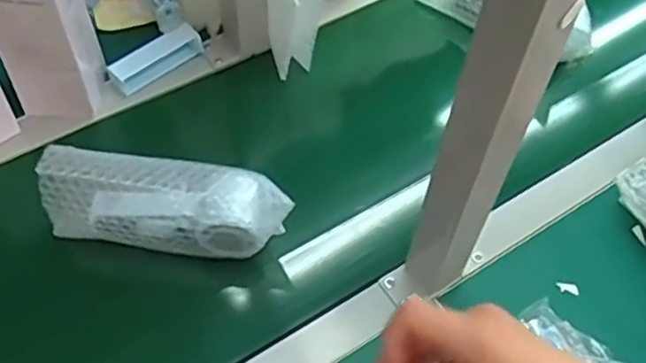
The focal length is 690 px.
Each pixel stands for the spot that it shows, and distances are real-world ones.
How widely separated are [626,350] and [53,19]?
0.607 metres

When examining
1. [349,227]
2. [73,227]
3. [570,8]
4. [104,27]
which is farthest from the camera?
[104,27]

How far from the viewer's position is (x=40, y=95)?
68.4 cm

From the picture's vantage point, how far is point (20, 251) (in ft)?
2.423

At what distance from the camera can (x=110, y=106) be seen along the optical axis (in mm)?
717

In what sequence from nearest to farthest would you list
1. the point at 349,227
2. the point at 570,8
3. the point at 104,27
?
the point at 570,8 → the point at 349,227 → the point at 104,27

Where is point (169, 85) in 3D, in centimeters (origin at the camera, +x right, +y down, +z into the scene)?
(-16.7, -10.5, 74.9)

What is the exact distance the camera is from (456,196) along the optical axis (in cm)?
51.0

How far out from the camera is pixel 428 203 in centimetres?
53.7

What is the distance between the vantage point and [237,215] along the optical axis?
0.585 meters

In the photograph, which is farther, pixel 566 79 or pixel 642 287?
pixel 566 79

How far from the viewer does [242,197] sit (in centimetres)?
58.6

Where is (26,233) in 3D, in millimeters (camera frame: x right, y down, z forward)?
(-318, 56, 738)

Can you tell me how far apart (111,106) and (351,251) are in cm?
29.2

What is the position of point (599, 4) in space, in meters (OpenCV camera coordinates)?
(0.502, -0.320, 1.246)

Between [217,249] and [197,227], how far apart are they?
0.032 meters

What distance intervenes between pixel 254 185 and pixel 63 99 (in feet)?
0.773

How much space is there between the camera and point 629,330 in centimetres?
65.4

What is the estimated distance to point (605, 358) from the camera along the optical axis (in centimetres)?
56.7

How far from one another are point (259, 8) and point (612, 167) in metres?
0.391

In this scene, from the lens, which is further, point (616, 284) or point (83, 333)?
point (83, 333)

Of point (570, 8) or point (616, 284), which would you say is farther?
point (616, 284)

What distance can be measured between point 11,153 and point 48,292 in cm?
16.5
